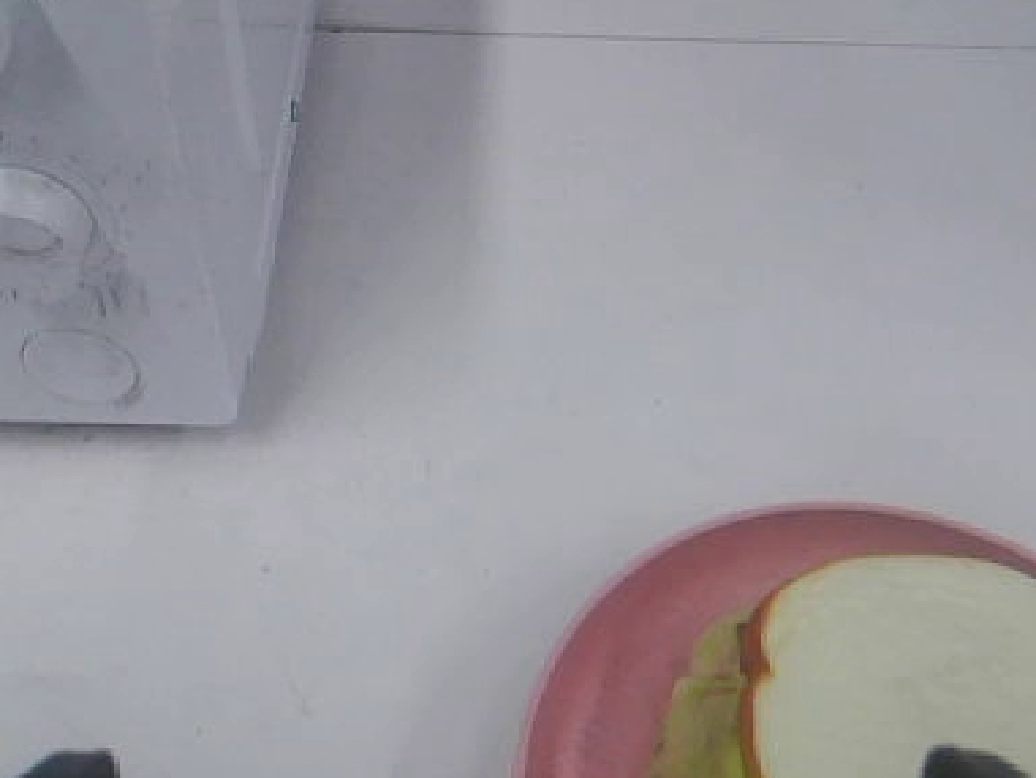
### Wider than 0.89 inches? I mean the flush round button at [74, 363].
Yes.

